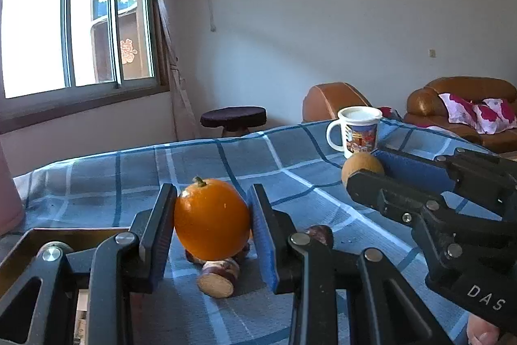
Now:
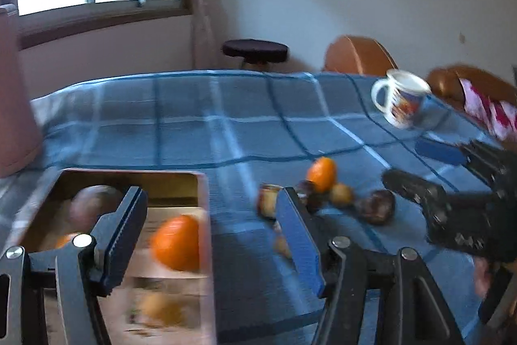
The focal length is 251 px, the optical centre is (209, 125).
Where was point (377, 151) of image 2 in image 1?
[327, 190]
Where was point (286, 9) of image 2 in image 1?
[259, 72]
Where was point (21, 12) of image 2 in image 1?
[6, 95]
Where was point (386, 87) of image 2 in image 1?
[338, 127]
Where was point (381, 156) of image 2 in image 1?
[331, 195]
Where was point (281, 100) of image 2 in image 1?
[232, 162]
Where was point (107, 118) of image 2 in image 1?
[76, 192]
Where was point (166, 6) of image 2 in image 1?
[143, 85]
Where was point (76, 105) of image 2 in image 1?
[50, 181]
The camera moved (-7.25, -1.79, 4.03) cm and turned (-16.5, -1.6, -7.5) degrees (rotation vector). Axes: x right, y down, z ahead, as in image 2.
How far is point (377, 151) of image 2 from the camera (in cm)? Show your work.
Match in image 1: (327, 190)
Lens distortion: too large to triangulate
Depth by eye ≈ 32.4 cm
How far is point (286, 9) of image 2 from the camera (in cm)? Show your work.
Match in image 1: (259, 72)
Lens distortion: too large to triangulate
Depth by eye ≈ 226.2 cm
